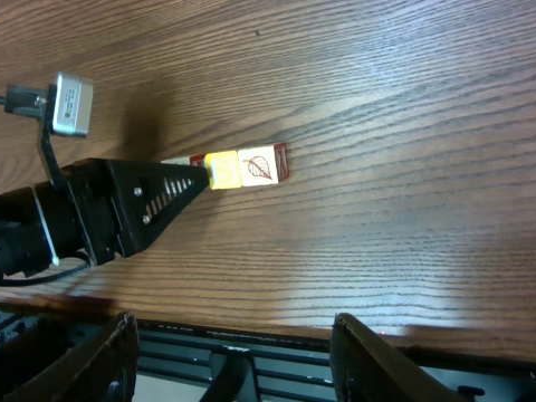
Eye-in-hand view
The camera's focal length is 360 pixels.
### In this image, is the yellow block less than 0.3 metres from the tips of the fingers?
yes

### Would the leaf drawing at 259,168 remain out ahead of the end effector after it moves 0.4 metres forward?
no

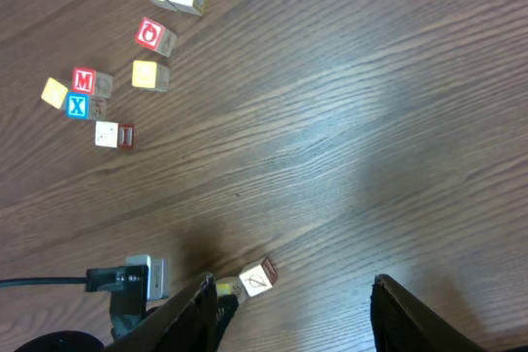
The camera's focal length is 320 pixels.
### In this image, is the yellow block at 55,91 less than 0.2 metres from the tips of the fingers?
no

